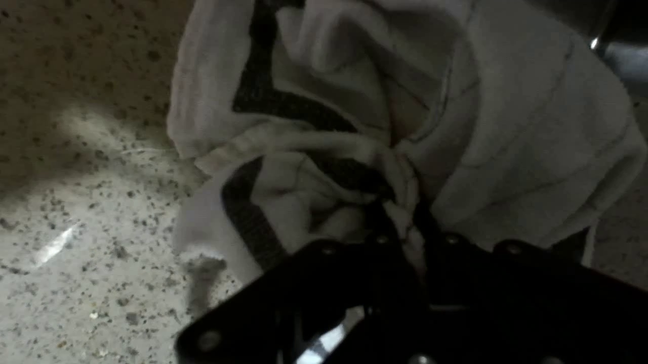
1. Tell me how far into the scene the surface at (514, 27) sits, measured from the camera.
Around 12.7 centimetres.
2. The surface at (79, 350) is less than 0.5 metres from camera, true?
Yes.
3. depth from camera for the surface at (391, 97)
Around 16.0 centimetres.
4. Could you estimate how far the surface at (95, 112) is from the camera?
Around 18.1 centimetres.
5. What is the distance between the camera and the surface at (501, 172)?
Around 13.6 centimetres.
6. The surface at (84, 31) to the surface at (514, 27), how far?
Around 17.8 centimetres.
